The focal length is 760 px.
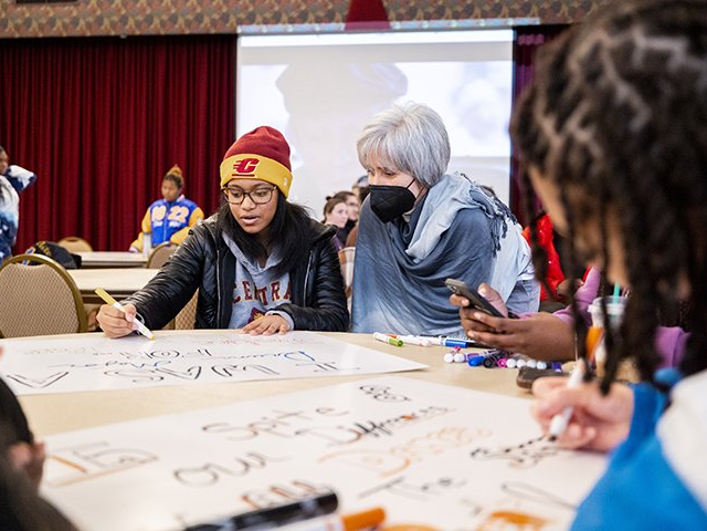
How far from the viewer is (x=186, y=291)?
1961 mm

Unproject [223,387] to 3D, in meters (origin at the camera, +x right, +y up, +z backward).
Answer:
(-0.17, -0.16, -1.02)

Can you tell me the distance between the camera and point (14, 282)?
7.91 feet

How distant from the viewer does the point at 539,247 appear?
0.66 meters

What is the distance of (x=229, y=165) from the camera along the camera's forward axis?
207 centimetres

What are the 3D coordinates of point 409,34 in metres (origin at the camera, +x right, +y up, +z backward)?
(0.52, 2.16, -7.17)

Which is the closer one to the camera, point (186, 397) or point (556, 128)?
point (556, 128)

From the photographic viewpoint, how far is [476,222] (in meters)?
2.12

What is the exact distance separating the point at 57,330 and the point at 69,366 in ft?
4.06

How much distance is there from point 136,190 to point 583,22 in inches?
326

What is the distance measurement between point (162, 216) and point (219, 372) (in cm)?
590

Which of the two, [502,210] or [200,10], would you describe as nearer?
[502,210]

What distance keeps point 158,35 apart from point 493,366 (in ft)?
24.9

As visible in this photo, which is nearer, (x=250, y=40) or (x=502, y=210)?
(x=502, y=210)

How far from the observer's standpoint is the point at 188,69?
316 inches

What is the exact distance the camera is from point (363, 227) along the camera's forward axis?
2.26 m

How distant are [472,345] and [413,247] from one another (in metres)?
0.78

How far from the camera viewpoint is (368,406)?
0.91m

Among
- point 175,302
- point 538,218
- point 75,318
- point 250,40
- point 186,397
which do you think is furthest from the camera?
point 250,40

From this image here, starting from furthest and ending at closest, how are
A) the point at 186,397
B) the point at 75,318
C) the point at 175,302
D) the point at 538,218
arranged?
the point at 75,318 → the point at 175,302 → the point at 186,397 → the point at 538,218

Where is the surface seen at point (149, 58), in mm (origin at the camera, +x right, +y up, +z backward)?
(-2162, 2198, -8107)

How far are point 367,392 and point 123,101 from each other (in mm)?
7978

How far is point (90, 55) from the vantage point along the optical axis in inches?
323
